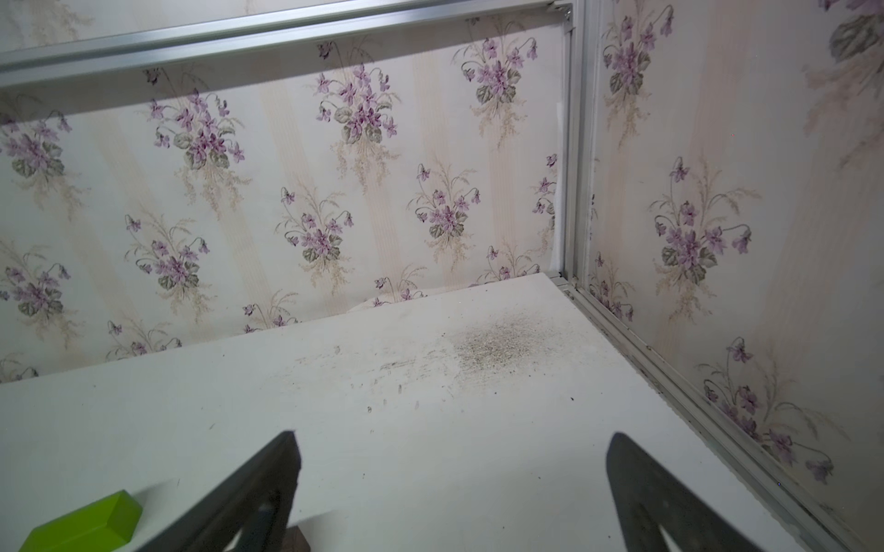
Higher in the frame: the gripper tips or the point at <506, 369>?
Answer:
The point at <506, 369>.
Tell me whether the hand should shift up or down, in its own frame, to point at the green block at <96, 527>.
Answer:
Down.
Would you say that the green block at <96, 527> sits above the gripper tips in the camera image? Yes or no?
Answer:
No.
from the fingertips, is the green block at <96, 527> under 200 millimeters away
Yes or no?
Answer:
No.
